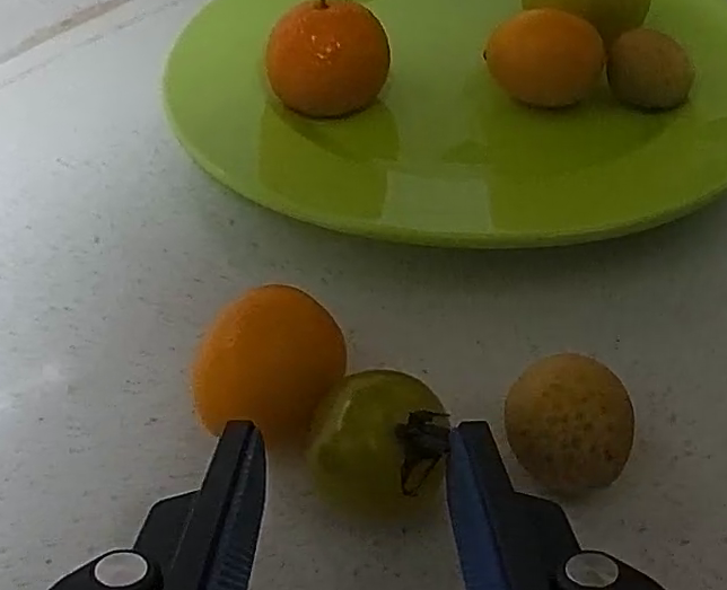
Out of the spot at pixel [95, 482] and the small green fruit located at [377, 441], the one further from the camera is the spot at pixel [95, 482].
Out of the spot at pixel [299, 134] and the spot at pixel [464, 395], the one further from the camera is the spot at pixel [299, 134].
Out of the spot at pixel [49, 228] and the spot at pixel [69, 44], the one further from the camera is the spot at pixel [69, 44].
